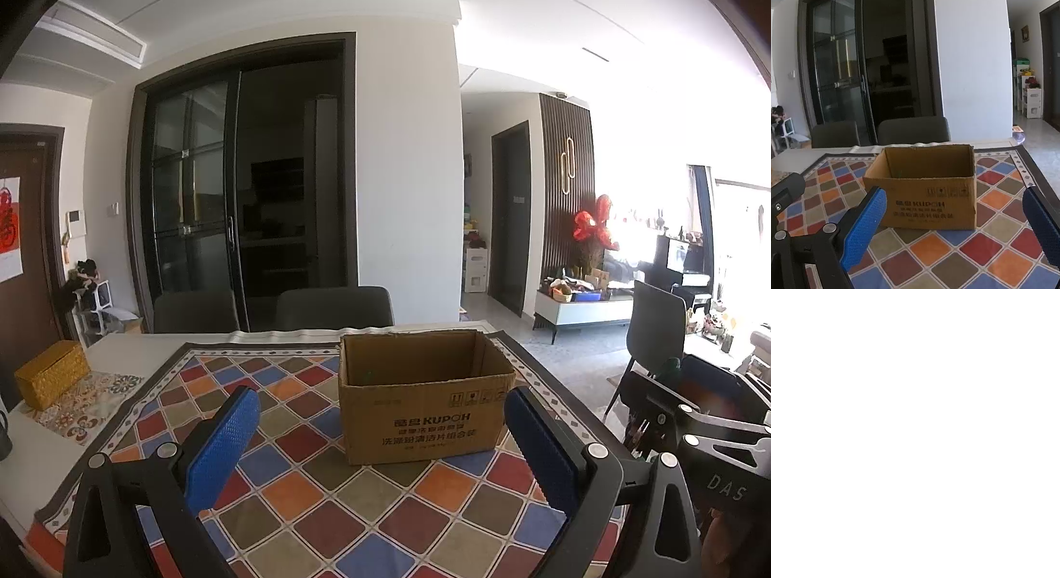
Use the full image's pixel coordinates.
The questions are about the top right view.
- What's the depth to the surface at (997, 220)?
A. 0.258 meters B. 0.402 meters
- B.
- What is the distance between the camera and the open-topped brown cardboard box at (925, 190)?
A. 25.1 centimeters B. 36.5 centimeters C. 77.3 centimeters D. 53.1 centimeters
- B.
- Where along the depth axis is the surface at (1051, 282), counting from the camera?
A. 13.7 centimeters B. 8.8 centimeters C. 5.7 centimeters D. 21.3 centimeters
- D.
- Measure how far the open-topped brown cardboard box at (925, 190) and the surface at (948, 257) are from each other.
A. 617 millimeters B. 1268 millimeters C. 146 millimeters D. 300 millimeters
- C.
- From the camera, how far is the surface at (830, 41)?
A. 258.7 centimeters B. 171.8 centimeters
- B.
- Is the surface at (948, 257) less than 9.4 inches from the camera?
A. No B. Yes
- A.
